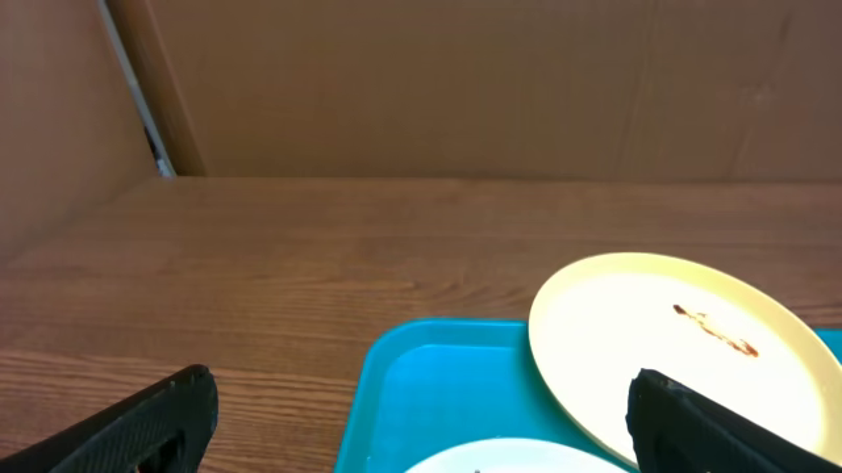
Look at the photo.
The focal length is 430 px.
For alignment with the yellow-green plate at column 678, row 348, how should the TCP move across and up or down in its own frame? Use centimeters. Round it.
Right by 18 centimetres, down by 13 centimetres.

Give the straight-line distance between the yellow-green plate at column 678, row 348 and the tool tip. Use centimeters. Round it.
27 centimetres.

